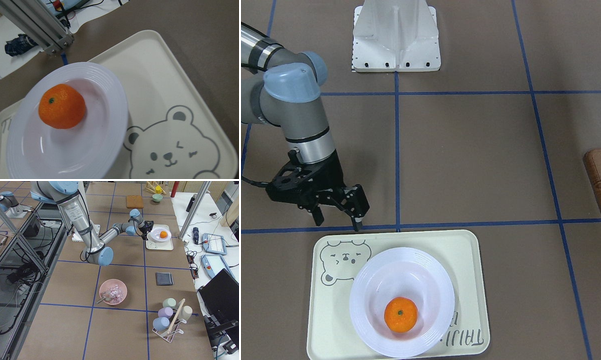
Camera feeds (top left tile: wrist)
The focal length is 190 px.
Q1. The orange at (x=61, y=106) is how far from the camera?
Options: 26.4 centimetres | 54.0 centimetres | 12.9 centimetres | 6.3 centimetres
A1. 26.4 centimetres

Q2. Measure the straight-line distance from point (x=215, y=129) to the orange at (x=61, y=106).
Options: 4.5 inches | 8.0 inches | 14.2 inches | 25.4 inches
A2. 8.0 inches

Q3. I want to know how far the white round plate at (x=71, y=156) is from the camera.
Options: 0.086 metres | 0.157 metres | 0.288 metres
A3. 0.288 metres

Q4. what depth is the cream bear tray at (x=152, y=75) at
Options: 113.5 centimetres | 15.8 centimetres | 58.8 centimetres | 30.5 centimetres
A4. 30.5 centimetres

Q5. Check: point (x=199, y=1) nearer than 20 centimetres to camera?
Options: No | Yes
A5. No

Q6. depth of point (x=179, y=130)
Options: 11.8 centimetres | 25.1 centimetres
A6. 25.1 centimetres

